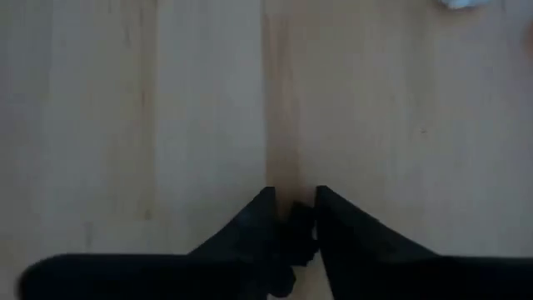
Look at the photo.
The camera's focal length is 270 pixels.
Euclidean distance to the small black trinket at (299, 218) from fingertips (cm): 1.3
